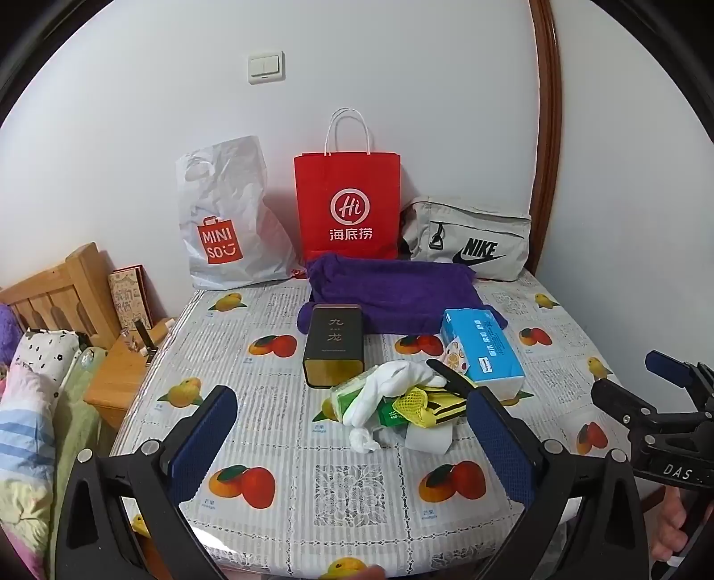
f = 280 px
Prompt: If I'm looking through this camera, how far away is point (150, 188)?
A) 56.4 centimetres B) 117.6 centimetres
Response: A

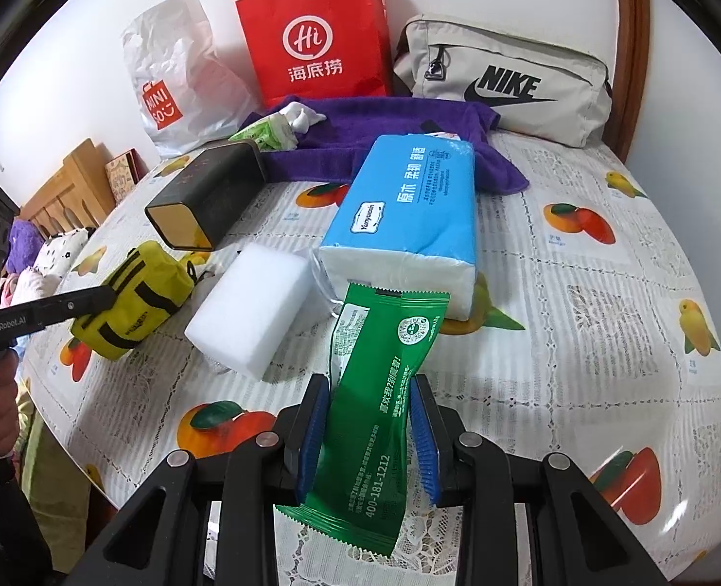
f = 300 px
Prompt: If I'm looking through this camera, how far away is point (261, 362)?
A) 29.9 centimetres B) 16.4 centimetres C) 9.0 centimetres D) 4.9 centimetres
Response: B

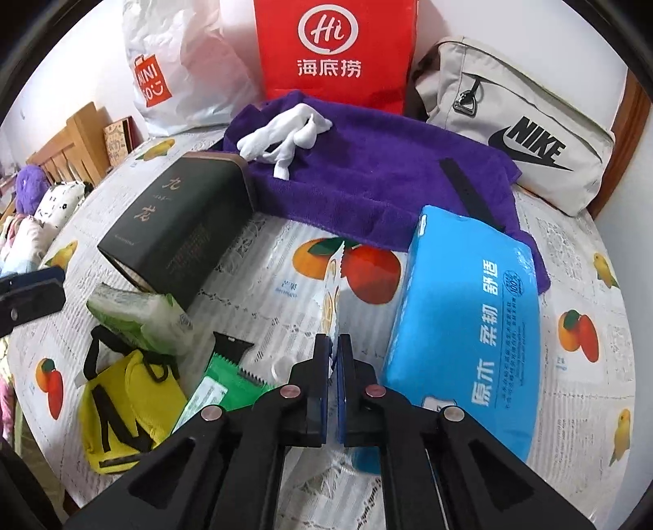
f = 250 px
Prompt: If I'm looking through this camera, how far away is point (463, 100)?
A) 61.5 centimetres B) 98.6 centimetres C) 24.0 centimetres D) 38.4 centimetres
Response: C

